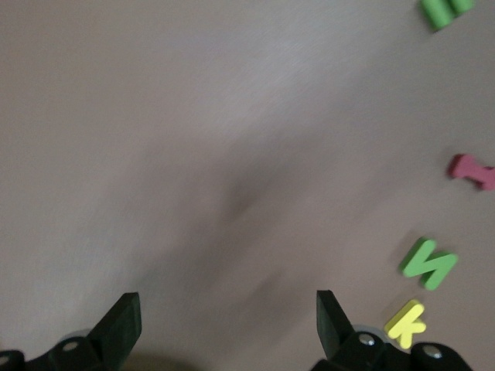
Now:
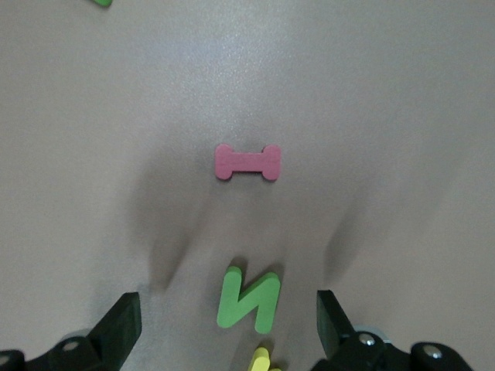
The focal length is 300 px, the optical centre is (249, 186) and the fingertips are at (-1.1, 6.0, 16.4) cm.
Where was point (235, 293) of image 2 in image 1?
[425, 255]
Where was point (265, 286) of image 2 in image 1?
[446, 258]
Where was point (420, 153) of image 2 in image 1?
out of view
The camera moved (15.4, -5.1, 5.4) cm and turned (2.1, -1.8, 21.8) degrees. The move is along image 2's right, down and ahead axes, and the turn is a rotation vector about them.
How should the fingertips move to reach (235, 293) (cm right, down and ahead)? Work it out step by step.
Same point in image 1: (425, 255)
Lens distortion: small
With the camera's turn undone = (425, 255) rotated by (-2.1, 1.8, -21.8) degrees = (454, 194)
Shift in x = 454 - 235 = 219 px
Pixels from centre = 454 - 249 = 205 px
Depth = (focal length * move right - pixels from centre * move ahead) / shift = (300 * 15.4 - 205 * 5.4) / 219 = (4620 - 1107) / 219 = 3513 / 219 = 16.0 cm
Right of the camera = (x - centre x) * depth / focal length = (235 - 249) * 16.0 / 300 = -0.7 cm
Down from the camera = (y - centre y) * depth / focal length = (293 - 186) * 16.0 / 300 = 5.7 cm
From the fingertips = (right, down, depth) - fingertips = (-0.7, 5.7, 16.0) - (-1.1, 6.0, 16.4) = (0.4, -0.3, -0.4) cm
Between the fingers? yes
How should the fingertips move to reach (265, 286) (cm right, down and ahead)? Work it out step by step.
Same point in image 1: (446, 258)
Lens distortion: small
With the camera's turn undone = (446, 258) rotated by (-2.1, 1.8, -21.8) degrees = (476, 189)
Shift in x = 476 - 265 = 211 px
Pixels from centre = 476 - 249 = 227 px
Depth = (focal length * move right - pixels from centre * move ahead) / shift = (300 * 15.4 - 227 * 5.4) / 211 = (4620 - 1225.8) / 211 = 3394.2 / 211 = 16.1 cm
Right of the camera = (x - centre x) * depth / focal length = (265 - 249) * 16.1 / 300 = 0.9 cm
Down from the camera = (y - centre y) * depth / focal length = (286 - 186) * 16.1 / 300 = 5.4 cm
From the fingertips = (right, down, depth) - fingertips = (0.9, 5.4, 16.1) - (-1.1, 6.0, 16.4) = (2.0, -0.6, -0.3) cm
Between the fingers? yes
